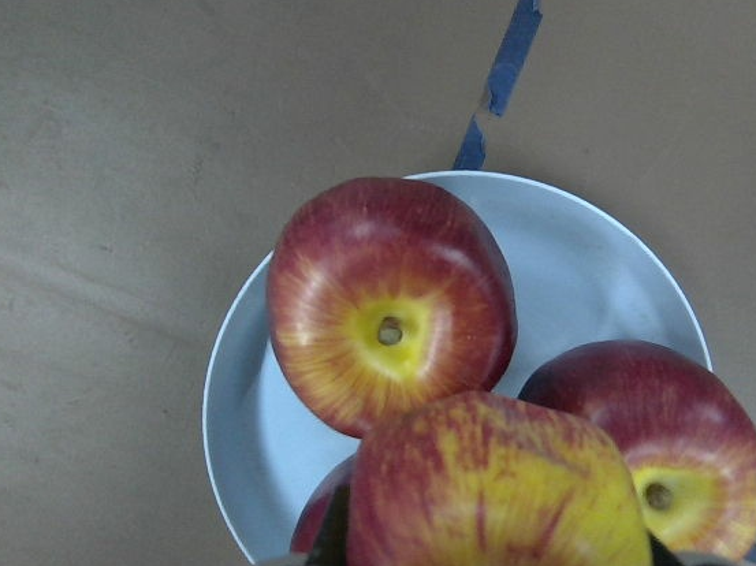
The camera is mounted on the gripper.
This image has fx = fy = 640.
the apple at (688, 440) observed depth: 18 centimetres.
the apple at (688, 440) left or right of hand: Right.
